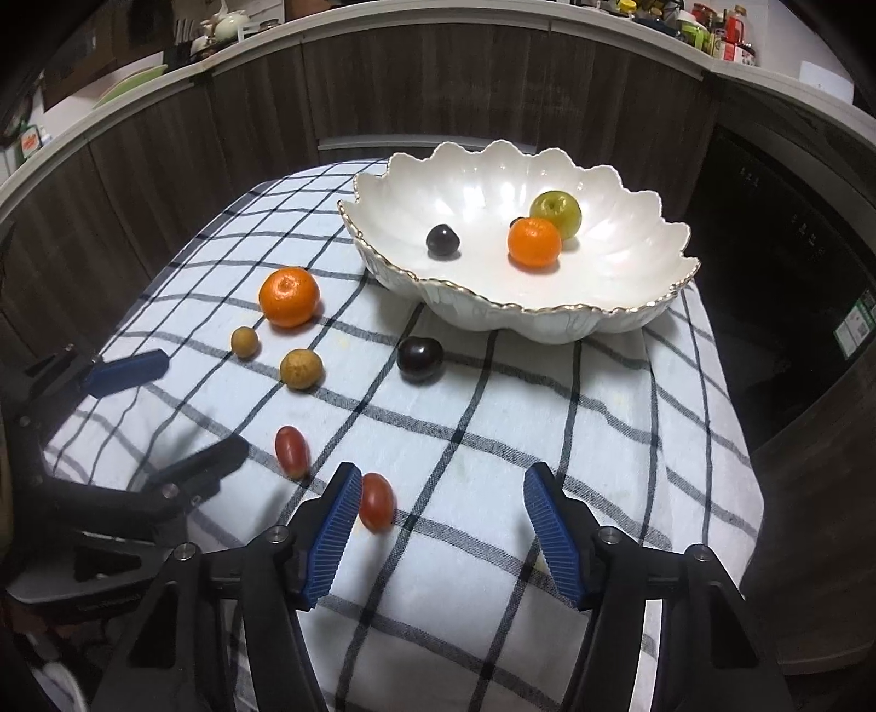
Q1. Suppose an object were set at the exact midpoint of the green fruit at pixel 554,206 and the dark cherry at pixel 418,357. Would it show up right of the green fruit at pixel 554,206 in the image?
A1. no

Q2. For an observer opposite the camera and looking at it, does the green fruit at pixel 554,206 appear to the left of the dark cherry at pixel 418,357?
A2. yes

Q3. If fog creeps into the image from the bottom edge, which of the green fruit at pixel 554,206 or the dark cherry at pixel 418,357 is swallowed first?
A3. the dark cherry

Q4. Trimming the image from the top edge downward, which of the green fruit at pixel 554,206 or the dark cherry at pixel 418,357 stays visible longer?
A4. the dark cherry

